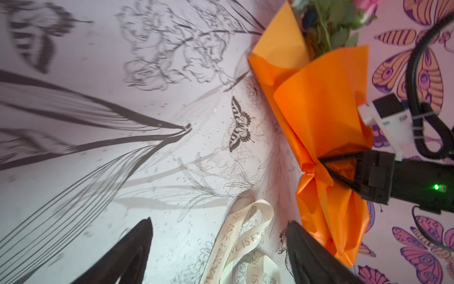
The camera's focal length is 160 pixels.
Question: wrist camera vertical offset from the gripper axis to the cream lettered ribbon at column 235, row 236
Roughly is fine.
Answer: Estimate: 5 inches down.

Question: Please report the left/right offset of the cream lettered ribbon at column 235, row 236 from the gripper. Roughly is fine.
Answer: Something like 1 inch right.

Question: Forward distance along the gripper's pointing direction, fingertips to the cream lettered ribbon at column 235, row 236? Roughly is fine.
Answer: About 3 inches.

